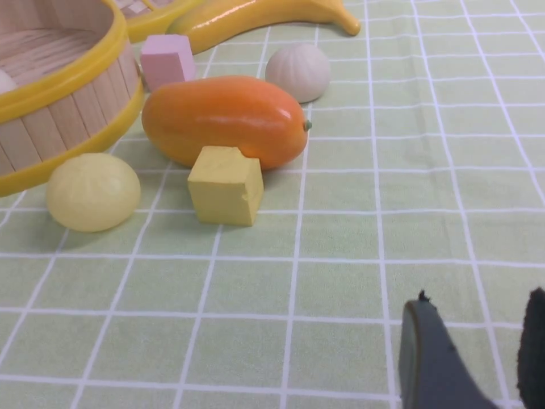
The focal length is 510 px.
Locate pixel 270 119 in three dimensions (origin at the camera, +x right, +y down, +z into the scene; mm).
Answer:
(-1, -52, 315)

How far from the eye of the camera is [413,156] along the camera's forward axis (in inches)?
13.86

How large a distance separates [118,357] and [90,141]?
0.583 feet

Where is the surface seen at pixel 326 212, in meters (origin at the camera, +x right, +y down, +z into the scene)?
(0.033, 0.005, 0.320)

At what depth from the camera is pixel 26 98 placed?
326 millimetres

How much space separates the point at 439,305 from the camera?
262 millimetres

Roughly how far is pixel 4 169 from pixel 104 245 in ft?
0.312

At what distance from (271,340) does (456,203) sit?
145mm

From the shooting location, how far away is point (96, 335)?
0.270 m

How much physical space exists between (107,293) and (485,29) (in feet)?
1.321

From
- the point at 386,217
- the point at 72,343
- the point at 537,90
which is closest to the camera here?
the point at 72,343

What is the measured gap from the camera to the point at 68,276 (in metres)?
0.303

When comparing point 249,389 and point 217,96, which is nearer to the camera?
point 249,389

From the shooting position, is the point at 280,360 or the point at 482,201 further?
the point at 482,201

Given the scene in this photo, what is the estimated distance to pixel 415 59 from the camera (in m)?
0.450

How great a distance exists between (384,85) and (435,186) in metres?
0.130

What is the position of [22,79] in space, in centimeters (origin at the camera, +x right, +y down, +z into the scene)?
(-19.6, -9.8, 40.9)

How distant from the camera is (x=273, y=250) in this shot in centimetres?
30.1

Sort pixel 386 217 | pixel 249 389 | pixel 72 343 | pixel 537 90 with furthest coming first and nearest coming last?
1. pixel 537 90
2. pixel 386 217
3. pixel 72 343
4. pixel 249 389

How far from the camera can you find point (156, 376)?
249mm

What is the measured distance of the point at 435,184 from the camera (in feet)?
1.079

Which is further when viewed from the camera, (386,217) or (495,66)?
(495,66)

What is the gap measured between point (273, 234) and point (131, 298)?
3.51 inches
